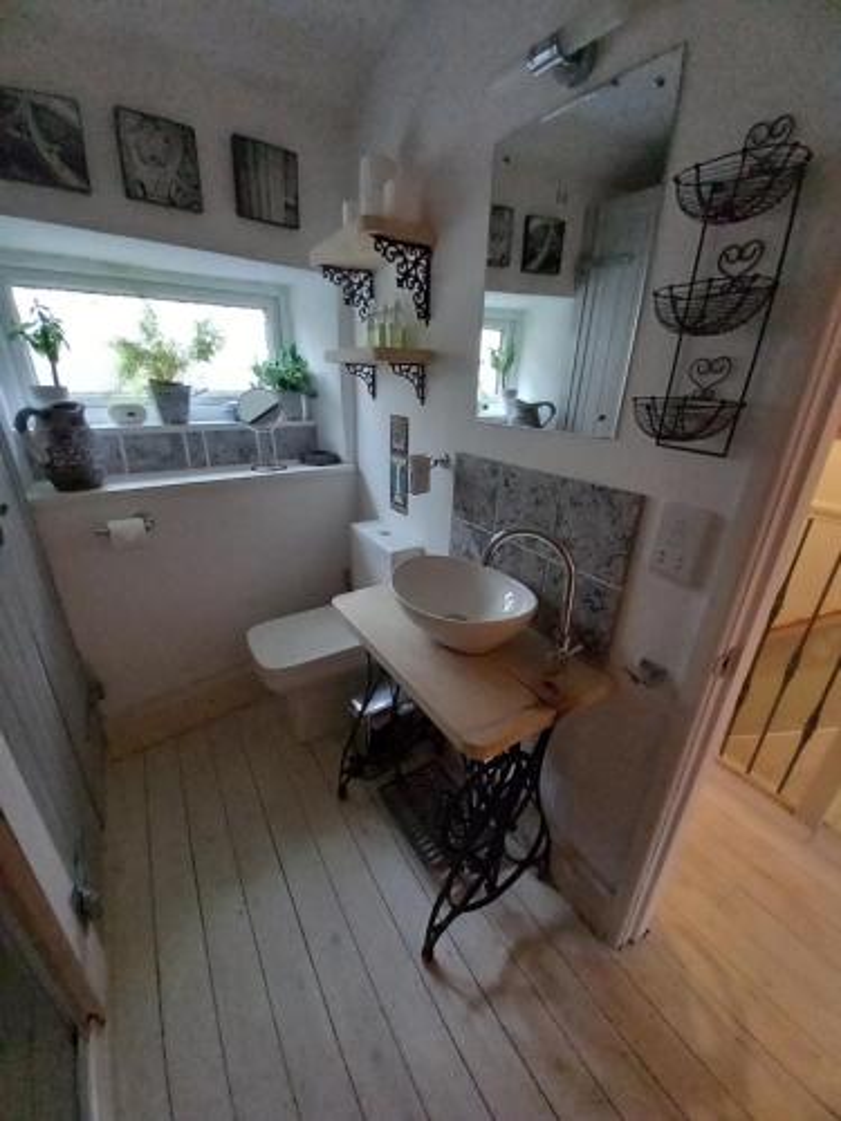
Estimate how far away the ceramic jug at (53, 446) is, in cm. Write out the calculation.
Opposite edges: (49, 403), (72, 492)
True span ≈ 30.4 cm
Apparent span = sqrt((72 - 49)^2 + (492 - 403)^2) = 92 px
Focal length ≈ 440 px
Depth = focal length * true span / apparent span = 440 * 30.4 / 92 = 145.4 cm
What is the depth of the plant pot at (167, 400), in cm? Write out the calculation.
Opposite edges: (170, 381), (170, 425)
True span ≈ 18.1 cm
Apparent span = 425 - 381 = 44 px
Depth = focal length * true span / apparent span = 440 * 18.1 / 44 = 181.0 cm
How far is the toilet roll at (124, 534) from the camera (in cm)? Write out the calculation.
Opposite edges: (106, 532), (149, 532)
True span ≈ 14.9 cm
Apparent span = 149 - 106 = 43 px
Depth = focal length * true span / apparent span = 440 * 14.9 / 43 = 152.5 cm
